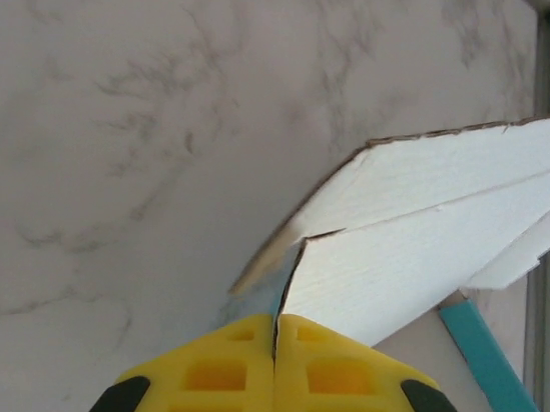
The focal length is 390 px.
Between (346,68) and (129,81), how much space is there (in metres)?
0.178

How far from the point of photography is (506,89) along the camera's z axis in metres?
0.428

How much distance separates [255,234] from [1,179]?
144mm

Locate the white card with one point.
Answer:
(423,248)

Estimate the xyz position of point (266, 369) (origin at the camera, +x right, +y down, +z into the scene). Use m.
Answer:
(-0.001, 0.028, 0.067)

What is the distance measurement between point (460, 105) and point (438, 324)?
0.714ft

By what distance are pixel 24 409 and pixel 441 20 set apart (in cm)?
47.7

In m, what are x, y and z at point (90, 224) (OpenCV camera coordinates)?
(-0.101, 0.010, 0.214)

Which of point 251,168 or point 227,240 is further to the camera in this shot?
point 251,168

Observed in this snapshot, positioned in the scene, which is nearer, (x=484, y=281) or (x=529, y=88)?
(x=484, y=281)

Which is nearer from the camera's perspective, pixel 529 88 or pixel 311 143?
pixel 311 143

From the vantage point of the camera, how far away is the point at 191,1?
29.1 centimetres

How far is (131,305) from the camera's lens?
20.9cm

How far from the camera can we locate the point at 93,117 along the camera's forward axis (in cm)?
23.3

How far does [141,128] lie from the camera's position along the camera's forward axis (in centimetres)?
24.4

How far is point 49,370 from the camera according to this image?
185 mm

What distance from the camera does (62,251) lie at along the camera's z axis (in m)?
0.204

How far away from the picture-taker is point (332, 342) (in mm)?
76
